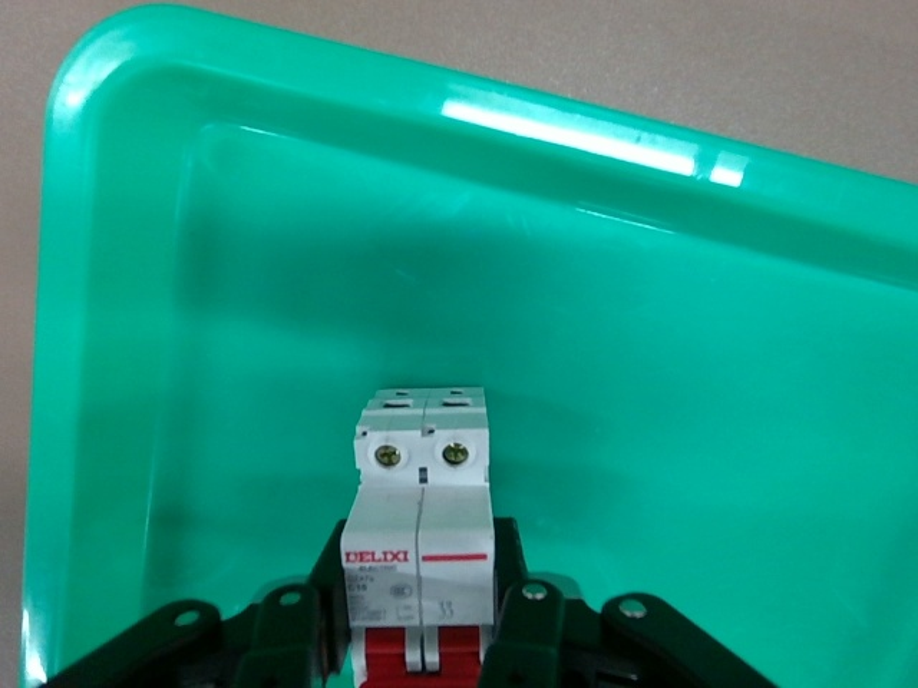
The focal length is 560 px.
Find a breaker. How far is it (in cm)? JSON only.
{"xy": [419, 531], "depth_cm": 13.0}
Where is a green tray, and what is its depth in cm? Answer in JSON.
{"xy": [294, 222], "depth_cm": 17.5}
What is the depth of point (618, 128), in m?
0.139
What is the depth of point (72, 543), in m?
0.179
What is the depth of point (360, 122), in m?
0.153
